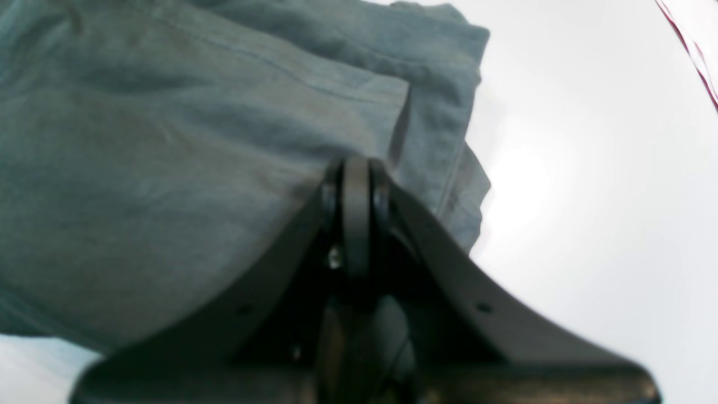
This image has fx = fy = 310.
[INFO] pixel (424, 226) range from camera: 79 mm
